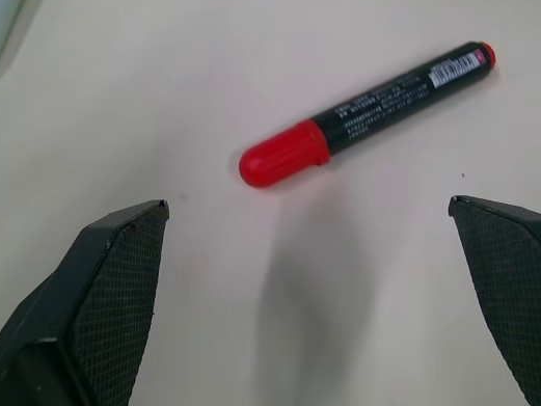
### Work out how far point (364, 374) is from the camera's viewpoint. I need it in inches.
5.0

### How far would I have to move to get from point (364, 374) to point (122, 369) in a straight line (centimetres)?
8.2

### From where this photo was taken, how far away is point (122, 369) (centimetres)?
6.9

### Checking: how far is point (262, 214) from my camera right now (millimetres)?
158

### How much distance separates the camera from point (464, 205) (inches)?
3.7

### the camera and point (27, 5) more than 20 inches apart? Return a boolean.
false

